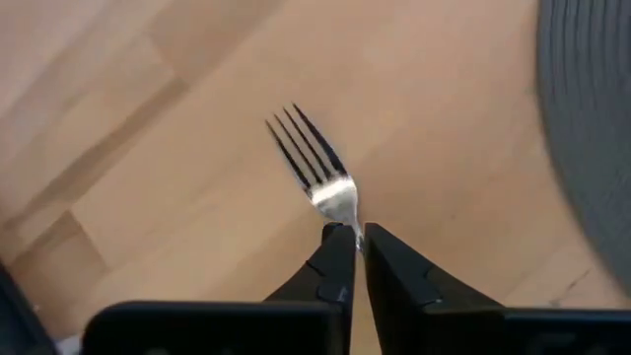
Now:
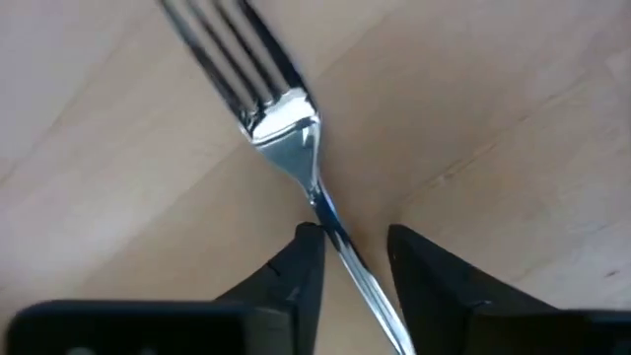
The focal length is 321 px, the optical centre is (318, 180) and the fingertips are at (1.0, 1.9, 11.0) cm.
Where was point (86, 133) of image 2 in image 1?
[204, 206]
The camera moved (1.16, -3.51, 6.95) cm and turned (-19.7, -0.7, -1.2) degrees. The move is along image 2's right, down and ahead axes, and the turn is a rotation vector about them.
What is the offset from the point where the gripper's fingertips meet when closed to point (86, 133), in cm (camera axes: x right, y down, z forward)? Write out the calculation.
Match in image 1: (204, 206)
Lens distortion: small
With the camera's turn undone = (204, 206) rotated by (19.7, 0.7, 1.2) degrees = (205, 91)
Disparity in x = 205 - 86 = 119 px
Pixels from centre = 205 - 318 = -113 px
Depth = (focal length * move right - pixels from centre * move ahead) / disparity = (321 * 1.16 - (-113) * 6.95) / 119 = (372.36 - (-785.35)) / 119 = 1157.71 / 119 = 9.7 cm
Right of the camera ~ -7.2 cm
Down from the camera ~ -1.4 cm
From the fingertips = (right, down, depth) - fingertips = (-7.2, -1.4, 9.7) - (1.0, 1.9, 11.0) = (-8.2, -3.3, -1.3) cm
Would closing now pinch that exact spot? no
